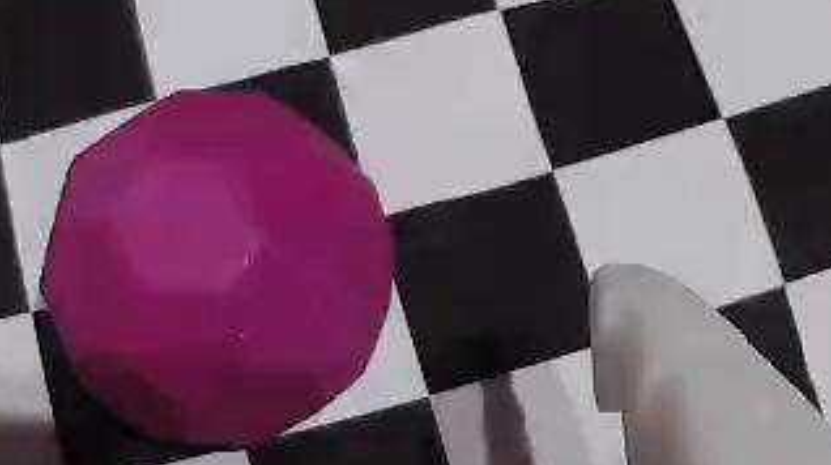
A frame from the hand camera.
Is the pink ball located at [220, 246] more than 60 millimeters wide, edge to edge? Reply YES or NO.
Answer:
NO.
